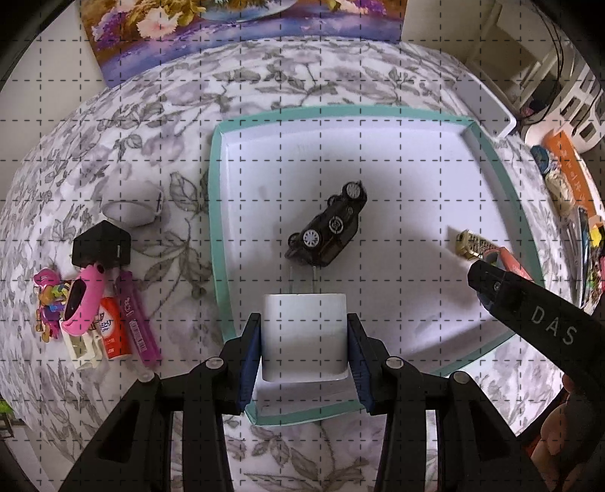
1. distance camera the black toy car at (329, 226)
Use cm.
About 14.1 cm.
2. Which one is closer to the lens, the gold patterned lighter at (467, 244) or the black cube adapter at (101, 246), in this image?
The black cube adapter.
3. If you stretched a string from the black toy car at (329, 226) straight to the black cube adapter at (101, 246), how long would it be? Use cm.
About 17.2 cm.
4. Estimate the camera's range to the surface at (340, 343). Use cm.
About 10.4 cm.
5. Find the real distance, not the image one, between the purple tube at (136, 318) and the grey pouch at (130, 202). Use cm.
About 9.1 cm.
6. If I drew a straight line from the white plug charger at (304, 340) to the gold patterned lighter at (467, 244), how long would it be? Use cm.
About 15.4 cm.
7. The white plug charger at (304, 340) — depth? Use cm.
About 10.3 cm.
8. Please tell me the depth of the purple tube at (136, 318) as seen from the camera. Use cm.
About 14.6 cm.
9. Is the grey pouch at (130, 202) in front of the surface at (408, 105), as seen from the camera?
Yes.
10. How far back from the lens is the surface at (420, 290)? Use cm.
About 16.3 cm.
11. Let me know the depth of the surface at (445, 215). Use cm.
About 17.9 cm.
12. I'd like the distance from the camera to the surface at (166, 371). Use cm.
About 14.6 cm.
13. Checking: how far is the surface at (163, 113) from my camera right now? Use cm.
About 20.8 cm.
